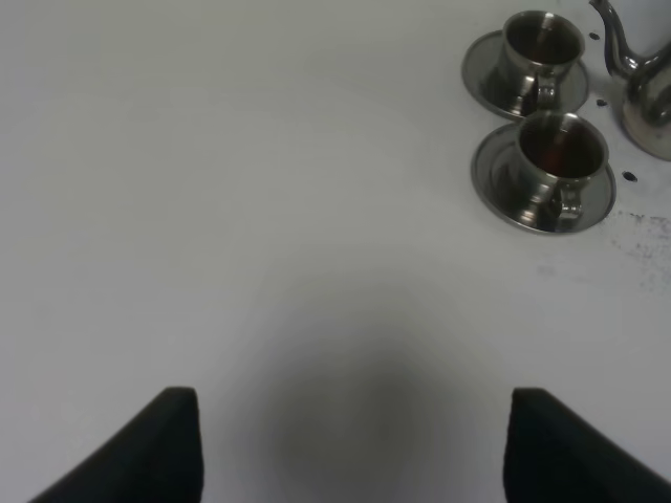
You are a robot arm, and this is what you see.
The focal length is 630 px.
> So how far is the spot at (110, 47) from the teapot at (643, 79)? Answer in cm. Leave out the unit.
43.6
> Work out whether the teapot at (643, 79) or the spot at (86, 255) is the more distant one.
teapot at (643, 79)
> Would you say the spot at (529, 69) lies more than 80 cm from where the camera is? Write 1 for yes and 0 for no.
0
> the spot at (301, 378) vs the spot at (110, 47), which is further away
spot at (110, 47)
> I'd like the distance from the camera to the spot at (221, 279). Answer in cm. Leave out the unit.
42.5
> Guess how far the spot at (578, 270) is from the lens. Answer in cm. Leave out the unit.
45.2
